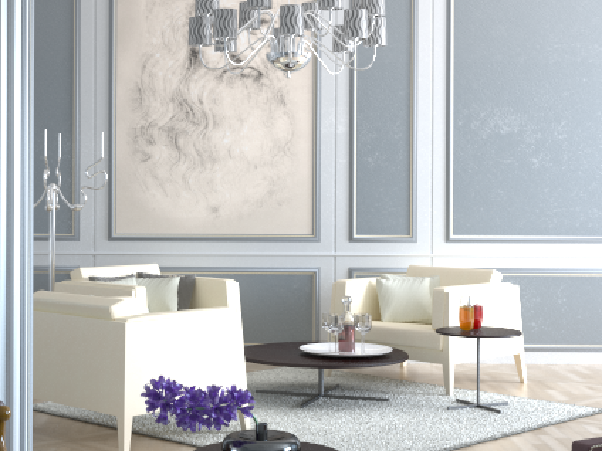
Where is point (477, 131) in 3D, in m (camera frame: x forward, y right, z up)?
(7.74, 1.07, 0.58)

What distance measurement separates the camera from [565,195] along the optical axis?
778 cm

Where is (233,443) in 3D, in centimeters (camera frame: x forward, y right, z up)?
(324, -17, -56)

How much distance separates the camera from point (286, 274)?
25.3ft

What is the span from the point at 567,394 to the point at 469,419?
99 centimetres

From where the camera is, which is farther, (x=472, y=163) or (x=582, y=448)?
(x=472, y=163)

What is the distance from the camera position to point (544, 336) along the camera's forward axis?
780cm

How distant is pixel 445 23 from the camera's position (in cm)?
770

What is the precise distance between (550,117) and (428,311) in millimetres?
1542

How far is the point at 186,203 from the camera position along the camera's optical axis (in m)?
7.66

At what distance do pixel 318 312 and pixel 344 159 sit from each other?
0.95m

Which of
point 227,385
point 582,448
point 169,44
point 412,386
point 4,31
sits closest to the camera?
point 582,448

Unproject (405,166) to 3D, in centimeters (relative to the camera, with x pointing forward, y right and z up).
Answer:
(772, 63, 36)

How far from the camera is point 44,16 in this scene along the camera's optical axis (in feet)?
24.8

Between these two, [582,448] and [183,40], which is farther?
[183,40]

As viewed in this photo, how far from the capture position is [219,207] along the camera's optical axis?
7667 millimetres

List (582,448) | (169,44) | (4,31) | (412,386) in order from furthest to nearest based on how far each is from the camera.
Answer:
(169,44)
(412,386)
(4,31)
(582,448)

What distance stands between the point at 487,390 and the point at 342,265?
1.34 m

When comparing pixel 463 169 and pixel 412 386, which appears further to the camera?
pixel 463 169

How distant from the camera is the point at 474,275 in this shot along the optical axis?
7132 mm

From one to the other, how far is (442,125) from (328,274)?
1141 mm

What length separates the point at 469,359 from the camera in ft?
22.0

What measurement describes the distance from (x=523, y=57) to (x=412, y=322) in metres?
1.82
